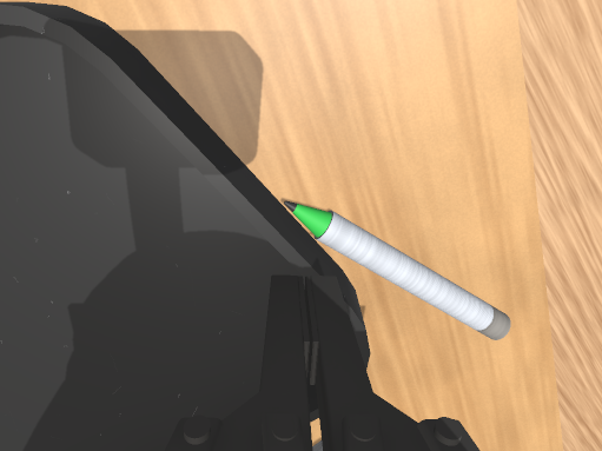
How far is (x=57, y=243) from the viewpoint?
0.475 ft

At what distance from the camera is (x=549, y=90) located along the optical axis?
131mm

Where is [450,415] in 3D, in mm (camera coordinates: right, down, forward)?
(68, 87, 201)

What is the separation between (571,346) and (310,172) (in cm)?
13.7

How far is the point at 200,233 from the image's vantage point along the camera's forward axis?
0.146 m

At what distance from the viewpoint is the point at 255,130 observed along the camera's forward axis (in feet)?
0.434

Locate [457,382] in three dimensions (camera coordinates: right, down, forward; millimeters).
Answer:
(68, 68, 191)

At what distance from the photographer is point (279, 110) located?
13.0 centimetres

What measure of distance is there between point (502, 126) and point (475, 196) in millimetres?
25

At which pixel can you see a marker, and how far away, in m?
(402, 270), 0.148 m

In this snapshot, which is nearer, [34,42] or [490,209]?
[34,42]

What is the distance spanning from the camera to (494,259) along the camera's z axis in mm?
161

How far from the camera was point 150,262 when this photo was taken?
15.0 cm

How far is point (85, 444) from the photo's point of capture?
196 millimetres

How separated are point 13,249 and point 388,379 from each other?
15.7 centimetres

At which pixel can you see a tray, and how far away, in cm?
(75,256), 14.8 cm

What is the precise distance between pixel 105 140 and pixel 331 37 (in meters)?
0.076
